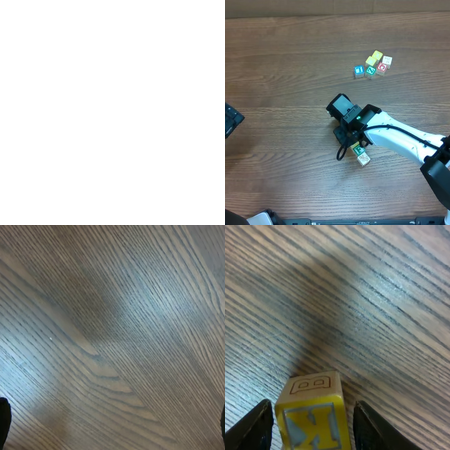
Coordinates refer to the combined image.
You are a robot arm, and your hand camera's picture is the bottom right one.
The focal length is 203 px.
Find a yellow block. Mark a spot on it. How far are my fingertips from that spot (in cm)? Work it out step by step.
Where the fingertips would meet: pixel (311, 411), depth ~ 9.5 cm
Yellow block: pixel (314, 412), depth ~ 8.4 cm
Forward = object depth - fingertip depth = 8.4 - 9.5 = -1.1 cm
Right of the fingertips ~ 0.1 cm
Down from the fingertips ~ -0.4 cm
Distance = sqrt(forward**2 + right**2 + down**2) = sqrt((-1.1)**2 + 0.1**2 + (-0.4)**2) = 1.2 cm
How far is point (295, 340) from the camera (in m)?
0.111
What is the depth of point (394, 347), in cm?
10.8
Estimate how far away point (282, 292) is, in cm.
10.7
